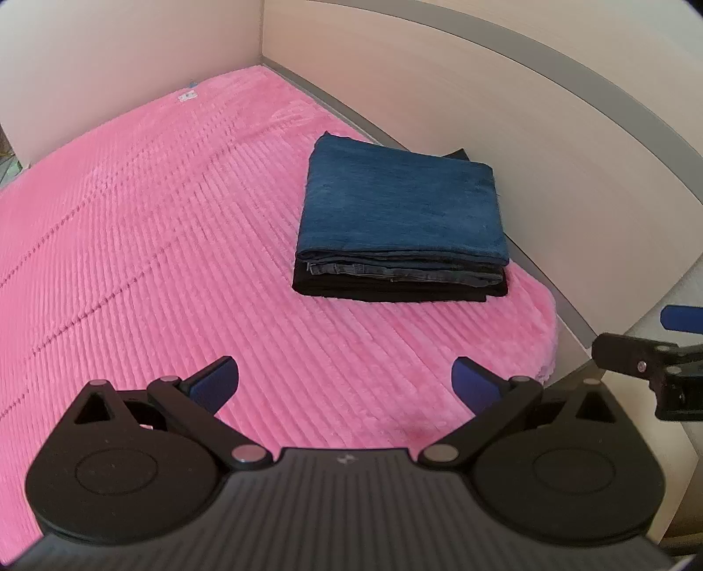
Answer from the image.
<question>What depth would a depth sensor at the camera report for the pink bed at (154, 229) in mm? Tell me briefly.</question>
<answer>Looks like 576mm.</answer>
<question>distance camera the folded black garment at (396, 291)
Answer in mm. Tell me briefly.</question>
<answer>The camera is 495mm from the folded black garment at (396, 291).</answer>
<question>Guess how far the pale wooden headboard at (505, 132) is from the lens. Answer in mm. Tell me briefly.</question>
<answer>The depth is 446mm.</answer>
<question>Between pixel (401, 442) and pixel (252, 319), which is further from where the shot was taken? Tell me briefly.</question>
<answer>Pixel (252, 319) is further.</answer>
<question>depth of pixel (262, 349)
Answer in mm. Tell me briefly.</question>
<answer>Pixel (262, 349) sits about 460mm away.</answer>
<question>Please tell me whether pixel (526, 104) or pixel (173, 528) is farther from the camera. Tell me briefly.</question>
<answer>Pixel (526, 104), it's more distant.</answer>
